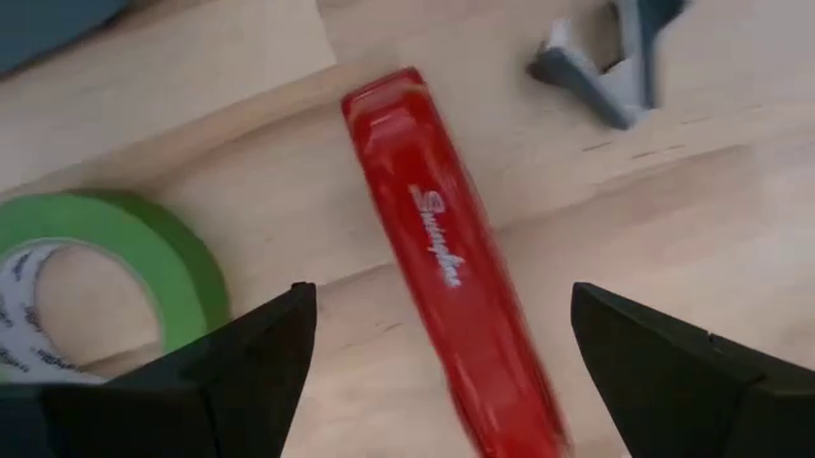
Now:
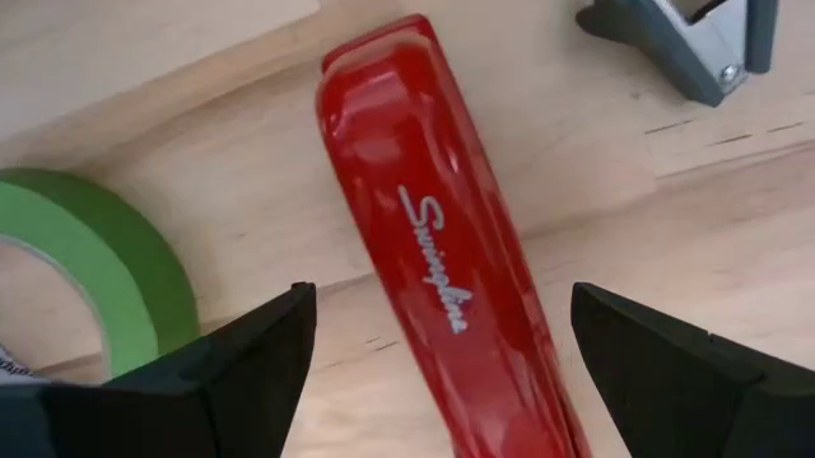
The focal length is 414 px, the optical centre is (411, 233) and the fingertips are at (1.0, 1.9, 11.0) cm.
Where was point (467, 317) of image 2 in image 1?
[461, 276]
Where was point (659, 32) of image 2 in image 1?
[583, 79]
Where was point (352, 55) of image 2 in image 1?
[372, 97]
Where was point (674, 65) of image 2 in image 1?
[597, 103]
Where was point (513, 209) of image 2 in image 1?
[489, 211]
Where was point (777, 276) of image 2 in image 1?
[687, 258]
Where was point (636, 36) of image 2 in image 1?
[569, 82]
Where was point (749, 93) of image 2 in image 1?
[649, 123]
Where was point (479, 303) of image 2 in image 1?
[470, 269]
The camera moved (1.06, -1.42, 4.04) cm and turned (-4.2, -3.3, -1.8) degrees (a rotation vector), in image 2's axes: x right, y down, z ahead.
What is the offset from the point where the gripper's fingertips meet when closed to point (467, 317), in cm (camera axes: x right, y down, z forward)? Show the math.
Match in image 1: (461, 276)
Lens distortion: small
Corrected for the turn = (461, 276) rotated by (4.2, 3.3, 1.8) degrees = (484, 248)
Parallax in y = 248 - 317 = -69 px
Pixels from centre = 248 - 233 = 15 px
Depth = (focal length * move down - pixels from centre * move ahead) / parallax = (414 * (-1.42) - 15 * 4.04) / (-69) = (-587.88 - 60.6) / (-69) = -648.48 / (-69) = 9.4 cm
Right of the camera = (x - centre x) * depth / focal length = (467 - 411) * 9.4 / 414 = 1.3 cm
Down from the camera = (y - centre y) * depth / focal length = (317 - 233) * 9.4 / 414 = 1.9 cm
From the fingertips = (right, down, depth) - fingertips = (1.3, 1.9, 9.4) - (1.0, 1.9, 11.0) = (0.3, 0.0, -1.6) cm
Would closing now pinch that exact spot? yes
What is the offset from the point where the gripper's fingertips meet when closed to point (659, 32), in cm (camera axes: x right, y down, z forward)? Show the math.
Match in image 1: (583, 79)
Lens distortion: small
Corrected for the turn = (583, 79) rotated by (4.2, 3.3, 1.8) degrees = (623, 45)
Parallax in x = 623 - 659 = -36 px
Pixels from centre = 623 - 411 = 212 px
Depth = (focal length * move right - pixels from centre * move ahead) / parallax = (414 * 1.06 - 212 * 4.04) / (-36) = (438.84 - 856.48) / (-36) = -417.64 / (-36) = 11.6 cm
Right of the camera: about 7.1 cm
Down from the camera: about -5.7 cm
From the fingertips = (right, down, depth) - fingertips = (7.1, -5.7, 11.6) - (1.0, 1.9, 11.0) = (6.1, -7.6, 0.6) cm
Would closing now pinch that exact spot? no
